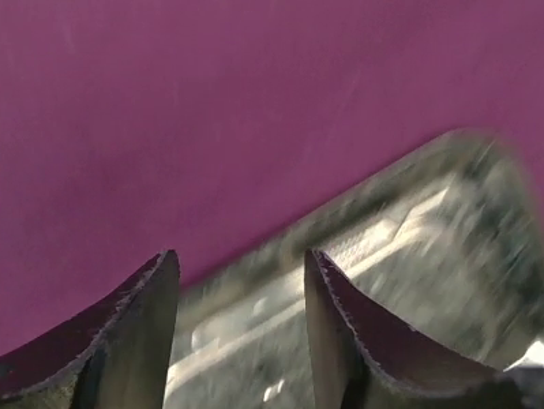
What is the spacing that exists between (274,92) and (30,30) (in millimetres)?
97

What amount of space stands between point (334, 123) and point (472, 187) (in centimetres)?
7.7

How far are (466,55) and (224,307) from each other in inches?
6.21

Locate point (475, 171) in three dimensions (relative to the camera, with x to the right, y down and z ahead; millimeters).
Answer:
(95, -16, 249)

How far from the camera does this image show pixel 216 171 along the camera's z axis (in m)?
0.225

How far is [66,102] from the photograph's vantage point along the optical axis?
0.671 feet

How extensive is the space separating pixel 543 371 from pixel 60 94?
0.203 meters

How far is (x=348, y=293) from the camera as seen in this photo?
0.355 ft

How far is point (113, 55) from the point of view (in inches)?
8.00

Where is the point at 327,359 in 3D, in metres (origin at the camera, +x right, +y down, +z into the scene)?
(0.010, 0.028, 0.098)

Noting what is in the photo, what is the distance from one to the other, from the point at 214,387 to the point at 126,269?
0.073 metres

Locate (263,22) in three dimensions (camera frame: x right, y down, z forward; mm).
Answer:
(-3, -74, 212)

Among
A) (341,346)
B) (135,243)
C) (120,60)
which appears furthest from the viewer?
(135,243)

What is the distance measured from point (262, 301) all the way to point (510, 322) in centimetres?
13.5

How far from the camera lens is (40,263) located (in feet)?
0.723

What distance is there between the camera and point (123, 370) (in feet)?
0.288

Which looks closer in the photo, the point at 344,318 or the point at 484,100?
the point at 344,318

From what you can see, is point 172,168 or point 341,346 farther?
point 172,168

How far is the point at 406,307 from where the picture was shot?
0.264 metres

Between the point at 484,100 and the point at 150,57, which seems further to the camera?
the point at 484,100

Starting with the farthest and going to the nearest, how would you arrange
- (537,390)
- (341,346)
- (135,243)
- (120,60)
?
(135,243) > (120,60) > (341,346) > (537,390)

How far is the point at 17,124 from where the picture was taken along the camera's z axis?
20.3 cm

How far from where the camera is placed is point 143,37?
8.02 inches
